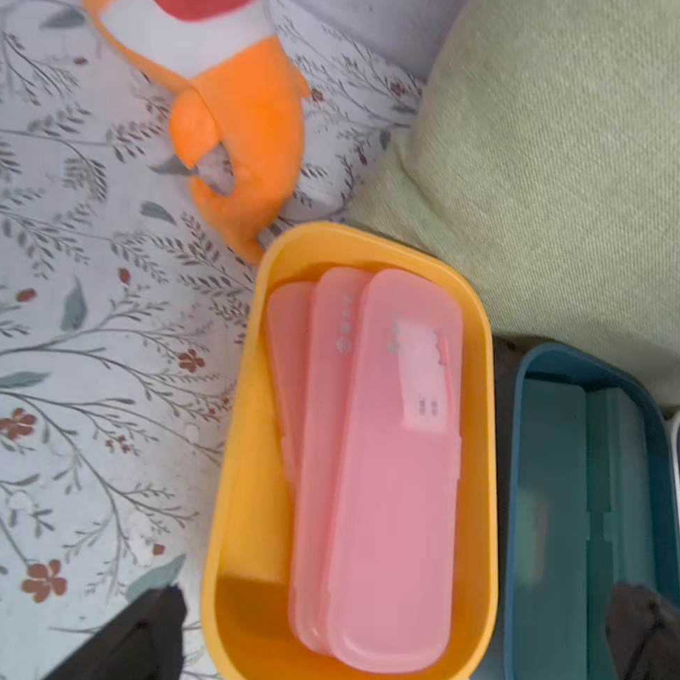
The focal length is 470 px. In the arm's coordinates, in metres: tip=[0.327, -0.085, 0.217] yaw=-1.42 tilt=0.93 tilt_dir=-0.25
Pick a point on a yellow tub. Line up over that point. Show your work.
Yellow tub: pixel (281, 676)
Going straight down, the gripper lands at: (237, 566)
Gap right in the picture ~ 0.019 m
Gap up in the picture ~ -0.044 m
Picture right, in the arm's axes = (cos(yaw), sin(yaw)) = (cos(-1.42), sin(-1.42)) = (0.150, -0.989)
Picture up, in the arm's axes = (-sin(yaw), cos(yaw)) = (0.989, 0.150)
Move = gap right * picture right + gap up * picture up = 0.019 * (0.150, -0.989) + (-0.044) * (0.989, 0.150) = (-0.041, -0.025) m
New position = tip + move = (0.327, -0.085) + (-0.041, -0.025) = (0.286, -0.110) m
Length of the move = sqrt((-0.041)**2 + (-0.025)**2) = 0.048 m
Already lined up (within 0.02 m)? 0.048 >= 0.02, so no
